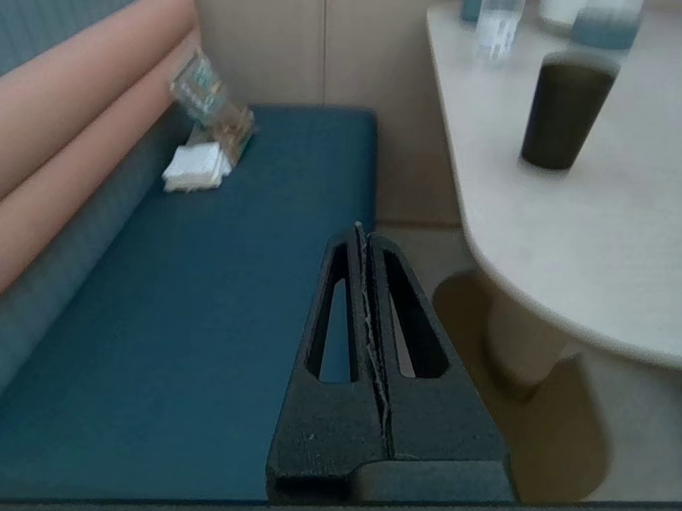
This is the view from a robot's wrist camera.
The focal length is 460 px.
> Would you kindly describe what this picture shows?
A black gripper points toward a blue cushioned bench with a clear plastic package and a white stack of what look like napkins on it, beside a pale table with a dark cup and other containers.
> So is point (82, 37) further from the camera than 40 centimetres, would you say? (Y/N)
Y.
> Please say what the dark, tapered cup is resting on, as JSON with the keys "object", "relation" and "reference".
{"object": "dark cup", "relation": "on", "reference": "white table"}
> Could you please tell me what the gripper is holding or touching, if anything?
The gripper's jaws are closed and it isn't holding anything.
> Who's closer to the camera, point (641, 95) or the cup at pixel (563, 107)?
The cup at pixel (563, 107).
